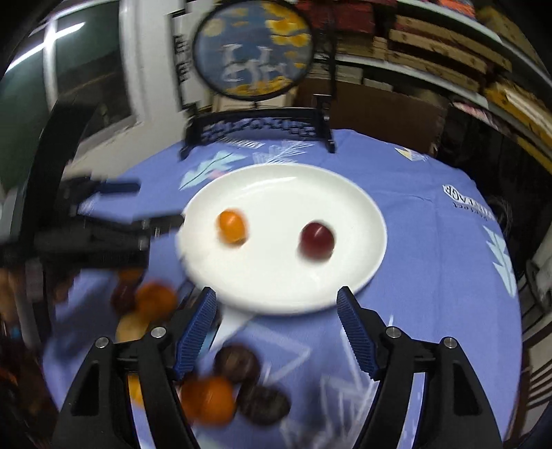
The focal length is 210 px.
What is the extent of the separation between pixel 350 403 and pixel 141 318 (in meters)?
0.203

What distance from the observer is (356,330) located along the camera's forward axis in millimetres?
84

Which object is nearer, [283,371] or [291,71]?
[283,371]

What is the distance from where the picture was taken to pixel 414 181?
0.370 metres

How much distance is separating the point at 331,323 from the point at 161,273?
7.91 inches

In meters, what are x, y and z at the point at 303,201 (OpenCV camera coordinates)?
(0.038, -0.050, 0.314)

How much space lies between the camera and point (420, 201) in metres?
0.316

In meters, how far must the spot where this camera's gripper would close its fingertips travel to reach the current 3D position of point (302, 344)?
0.079

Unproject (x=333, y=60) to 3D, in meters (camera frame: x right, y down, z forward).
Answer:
(0.132, -0.417, 0.366)

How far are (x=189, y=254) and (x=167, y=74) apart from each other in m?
1.439

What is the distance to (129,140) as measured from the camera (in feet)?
3.284

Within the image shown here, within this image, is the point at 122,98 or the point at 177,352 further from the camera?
the point at 122,98

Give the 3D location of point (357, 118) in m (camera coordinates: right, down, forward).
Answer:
(0.440, -0.642, 0.990)

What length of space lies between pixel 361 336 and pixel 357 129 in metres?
1.209

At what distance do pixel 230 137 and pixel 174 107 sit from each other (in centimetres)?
105.0

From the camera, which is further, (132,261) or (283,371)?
(283,371)

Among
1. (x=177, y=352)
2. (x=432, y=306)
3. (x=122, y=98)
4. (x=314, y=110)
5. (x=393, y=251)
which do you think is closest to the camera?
(x=177, y=352)

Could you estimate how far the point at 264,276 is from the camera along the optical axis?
8.71 inches

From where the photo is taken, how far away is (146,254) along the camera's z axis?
11.3 cm

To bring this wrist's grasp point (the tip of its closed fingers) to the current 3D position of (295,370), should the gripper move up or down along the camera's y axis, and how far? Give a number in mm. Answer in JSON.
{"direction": "down", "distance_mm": 80}

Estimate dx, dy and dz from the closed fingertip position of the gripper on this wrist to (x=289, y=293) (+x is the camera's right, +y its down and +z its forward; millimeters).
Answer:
(11, 21, 76)

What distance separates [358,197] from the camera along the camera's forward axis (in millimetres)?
285

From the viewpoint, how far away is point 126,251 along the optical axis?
0.342ft

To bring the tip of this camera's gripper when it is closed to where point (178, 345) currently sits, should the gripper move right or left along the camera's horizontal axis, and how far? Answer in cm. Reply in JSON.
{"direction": "left", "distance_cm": 3.9}

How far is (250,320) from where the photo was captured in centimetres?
19.2

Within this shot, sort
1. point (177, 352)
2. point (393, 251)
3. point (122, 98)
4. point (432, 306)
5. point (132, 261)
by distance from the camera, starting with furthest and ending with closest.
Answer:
point (122, 98) → point (393, 251) → point (432, 306) → point (132, 261) → point (177, 352)

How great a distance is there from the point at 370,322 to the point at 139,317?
19.5 cm
